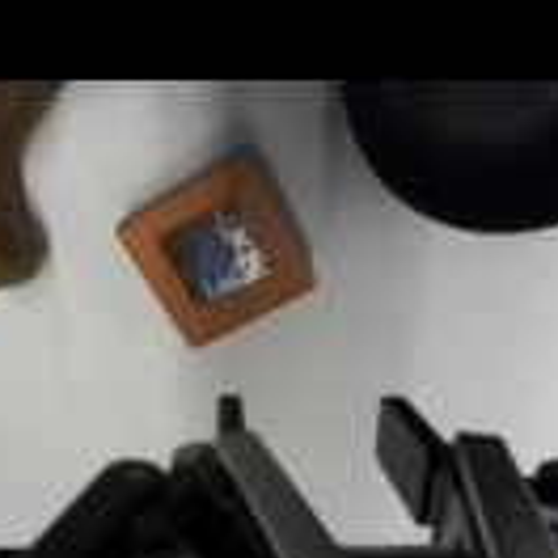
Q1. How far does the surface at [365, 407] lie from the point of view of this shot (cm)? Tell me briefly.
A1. The surface at [365, 407] appears at a camera distance of 38.6 centimeters.

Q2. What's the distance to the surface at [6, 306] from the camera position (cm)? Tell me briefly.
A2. The surface at [6, 306] has a depth from the camera of 34.5 centimeters.

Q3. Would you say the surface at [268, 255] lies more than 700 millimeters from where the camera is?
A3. nope

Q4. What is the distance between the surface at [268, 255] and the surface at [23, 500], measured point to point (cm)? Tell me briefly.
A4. The distance of the surface at [268, 255] from the surface at [23, 500] is about 30.3 centimeters.

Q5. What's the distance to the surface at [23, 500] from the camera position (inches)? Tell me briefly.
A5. The camera sees the surface at [23, 500] at a depth of 15.5 inches.

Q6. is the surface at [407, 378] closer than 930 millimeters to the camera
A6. yep

